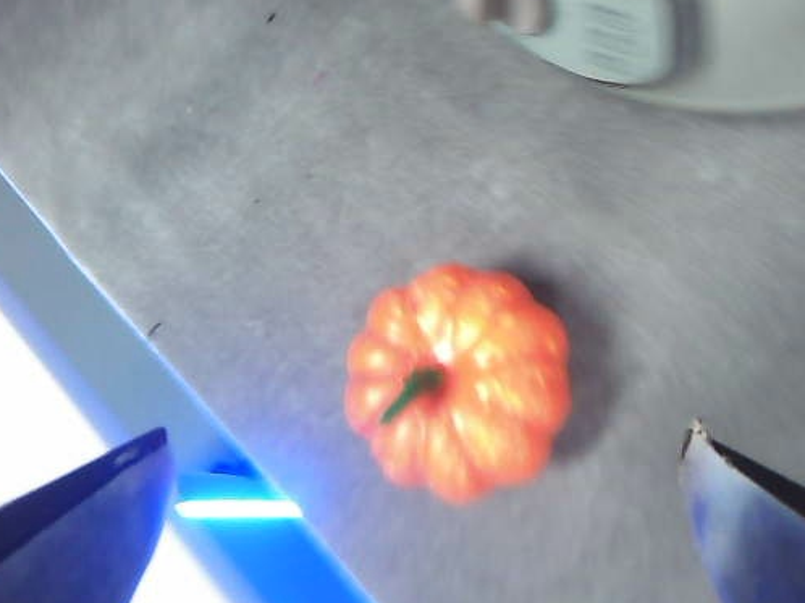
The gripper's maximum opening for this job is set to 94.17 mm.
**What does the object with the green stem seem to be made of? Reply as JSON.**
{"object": "pumpkin", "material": "glossy plastic or similar, possibly glass"}

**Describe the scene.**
A small, shiny orange pumpkin with a green stem sits on a mottled grey surface, between two gripper fingertips at the lower edges of the view. A pale, rounded object is partly visible at the top right. On the lower left, a diagonal edge borders a bright white area with a strong blue glow.

**What does the pumpkin @ 458,380 measure across? Give it in m. A rough figure will do. Format: JSON**
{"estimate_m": 0.08}

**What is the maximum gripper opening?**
The maximum gripper opening is 94.17 mm.

